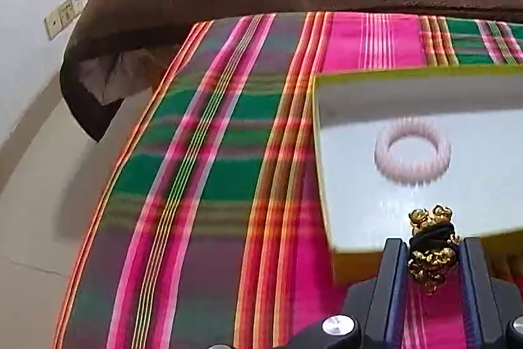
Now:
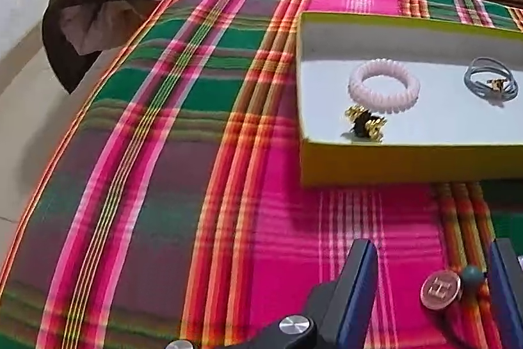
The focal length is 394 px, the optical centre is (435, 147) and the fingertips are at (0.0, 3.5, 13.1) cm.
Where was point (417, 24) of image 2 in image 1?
[442, 71]
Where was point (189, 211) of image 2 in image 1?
[223, 320]
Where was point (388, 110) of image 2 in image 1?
[419, 182]
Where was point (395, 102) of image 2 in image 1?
[426, 170]
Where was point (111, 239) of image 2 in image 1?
out of view
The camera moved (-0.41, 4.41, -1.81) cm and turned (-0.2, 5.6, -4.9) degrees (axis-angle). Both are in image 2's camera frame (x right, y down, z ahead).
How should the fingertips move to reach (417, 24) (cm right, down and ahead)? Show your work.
Match in image 1: (442, 71)
Lens distortion: too large to triangulate
Depth by eye ≈ 32.2 cm
Right of the camera ≈ -1.5 cm
Down from the camera ≈ -10.5 cm
Offset = (right, down, depth) − fingertips = (-1.5, -10.5, 32.2) − (0.0, 3.5, 13.1) = (-1.5, -14.0, 19.1) cm
Would closing now pinch that exact spot? no
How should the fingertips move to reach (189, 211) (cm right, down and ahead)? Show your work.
Match in image 1: (223, 320)
Lens distortion: too large to triangulate
Depth by eye ≈ 17.1 cm
Right of the camera ≈ -12.5 cm
Down from the camera ≈ 3.2 cm
Offset = (right, down, depth) − fingertips = (-12.5, 3.2, 17.1) − (0.0, 3.5, 13.1) = (-12.5, -0.3, 4.0) cm
Would closing now pinch that exact spot? no
